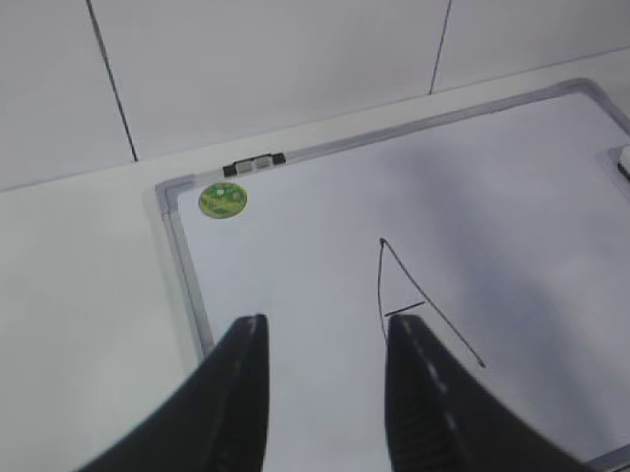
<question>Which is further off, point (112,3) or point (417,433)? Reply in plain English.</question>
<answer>Point (112,3) is more distant.</answer>
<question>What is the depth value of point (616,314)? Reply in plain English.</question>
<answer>Approximately 59.4 centimeters.</answer>
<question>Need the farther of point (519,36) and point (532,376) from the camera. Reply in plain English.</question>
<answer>Point (519,36) is further.</answer>
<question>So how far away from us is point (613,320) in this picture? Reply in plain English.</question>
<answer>Its depth is about 58.9 centimeters.</answer>
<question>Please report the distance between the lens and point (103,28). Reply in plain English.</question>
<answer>57.2 centimeters from the camera.</answer>
